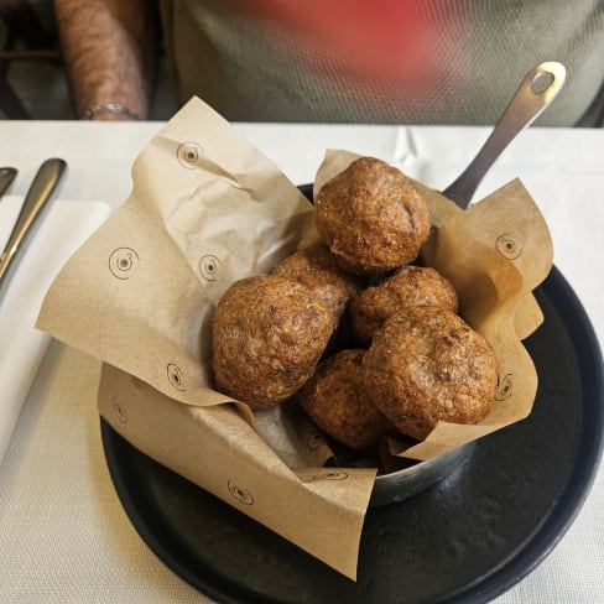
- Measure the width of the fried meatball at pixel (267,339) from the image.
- 0.055 meters
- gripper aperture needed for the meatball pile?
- 0.113 meters
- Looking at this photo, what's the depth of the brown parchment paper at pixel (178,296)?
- 0.432 meters
